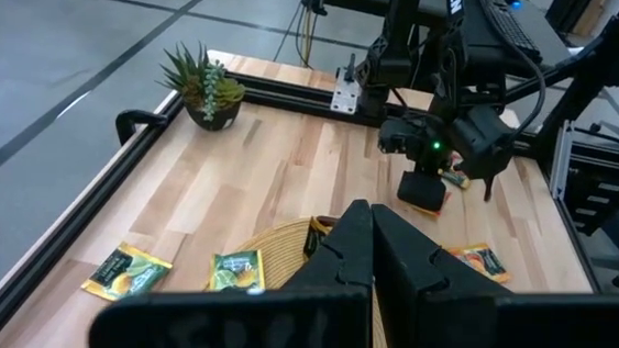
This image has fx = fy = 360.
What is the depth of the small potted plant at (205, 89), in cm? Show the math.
Physical span ≈ 15.1 cm
Edges: (171, 53), (234, 119)
Apparent span = √((234 - 171)² + (119 - 53)²) = 91 px
Depth = focal length · physical span / apparent span = 360 · 15.1 / 91 = 59.7 cm
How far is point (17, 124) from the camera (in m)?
1.758
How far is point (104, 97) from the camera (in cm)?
200.9
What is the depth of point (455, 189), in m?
0.638
